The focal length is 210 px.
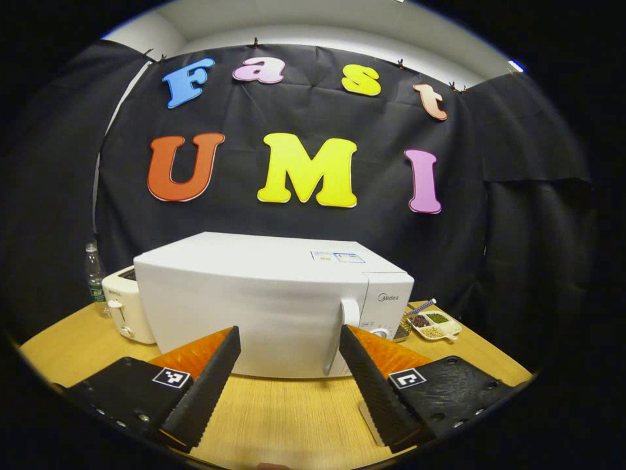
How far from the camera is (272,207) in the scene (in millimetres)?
662

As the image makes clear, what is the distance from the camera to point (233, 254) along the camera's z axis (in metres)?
0.302

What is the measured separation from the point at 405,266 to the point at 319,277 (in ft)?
1.950

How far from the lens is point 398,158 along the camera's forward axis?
0.703 meters

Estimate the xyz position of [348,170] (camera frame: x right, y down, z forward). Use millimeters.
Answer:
(126, -255, 688)

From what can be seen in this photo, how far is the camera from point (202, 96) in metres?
0.580

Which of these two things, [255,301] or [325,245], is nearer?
[255,301]

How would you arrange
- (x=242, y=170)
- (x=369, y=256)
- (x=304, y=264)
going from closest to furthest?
(x=304, y=264), (x=369, y=256), (x=242, y=170)

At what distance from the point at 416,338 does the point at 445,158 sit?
30.82 inches

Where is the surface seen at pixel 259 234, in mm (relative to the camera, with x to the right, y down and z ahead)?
(-172, -2, 660)

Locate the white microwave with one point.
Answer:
[272,300]

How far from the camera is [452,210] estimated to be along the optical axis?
0.728 metres

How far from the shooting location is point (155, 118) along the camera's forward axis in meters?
0.536

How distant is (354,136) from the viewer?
0.692 metres

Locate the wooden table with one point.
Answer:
[285,418]

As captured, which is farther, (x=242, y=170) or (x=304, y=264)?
(x=242, y=170)

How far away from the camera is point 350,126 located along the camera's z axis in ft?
2.259

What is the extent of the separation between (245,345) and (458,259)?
2.911 feet

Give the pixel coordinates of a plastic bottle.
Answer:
(92, 273)

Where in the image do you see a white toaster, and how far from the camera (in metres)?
(125, 306), 0.243 metres

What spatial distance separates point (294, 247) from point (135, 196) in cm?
66.1
